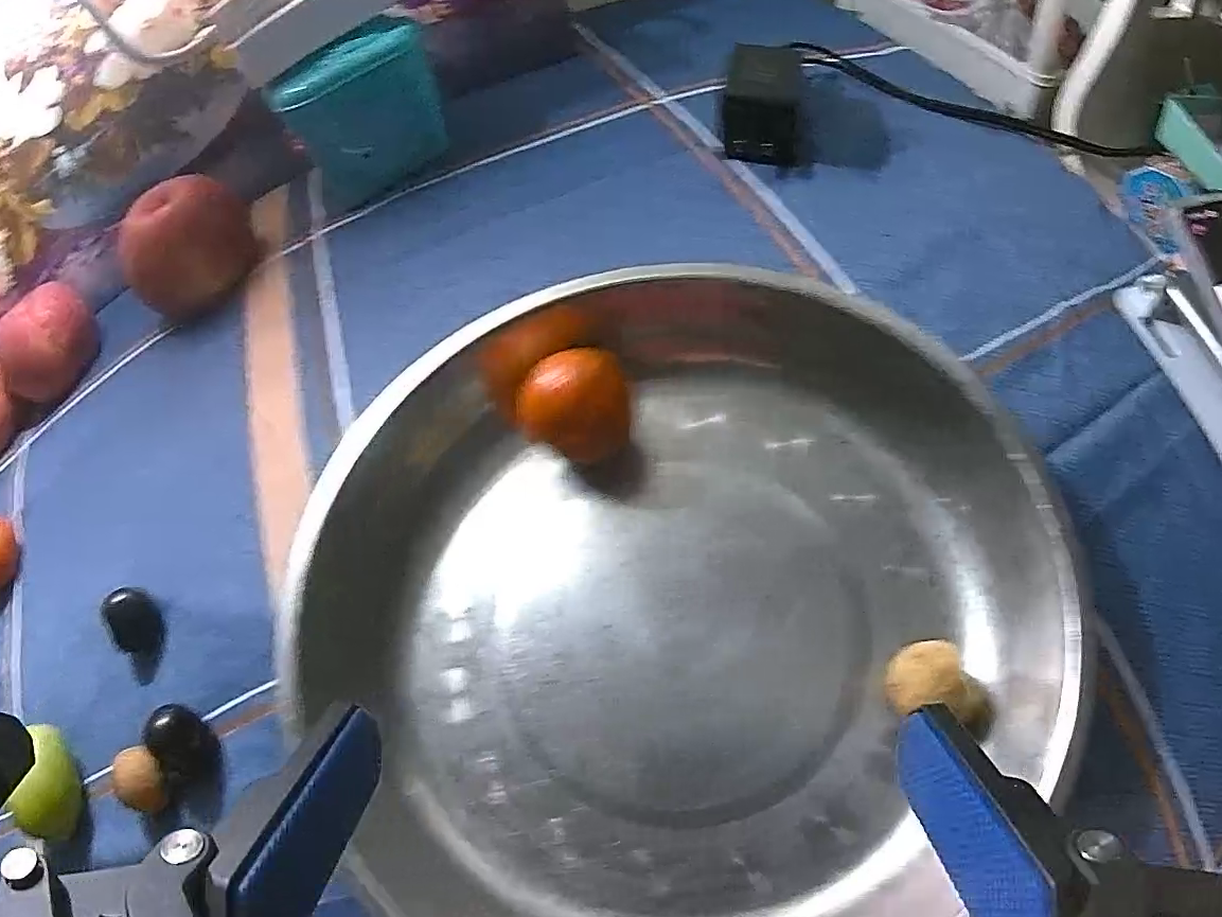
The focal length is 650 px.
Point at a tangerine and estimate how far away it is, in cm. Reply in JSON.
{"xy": [574, 399], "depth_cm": 19.4}
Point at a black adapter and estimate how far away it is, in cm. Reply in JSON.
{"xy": [763, 78], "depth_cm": 24.6}
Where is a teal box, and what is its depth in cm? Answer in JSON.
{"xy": [362, 107], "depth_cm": 25.0}
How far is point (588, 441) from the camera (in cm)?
20.0
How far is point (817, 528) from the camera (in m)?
0.201
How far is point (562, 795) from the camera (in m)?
0.179
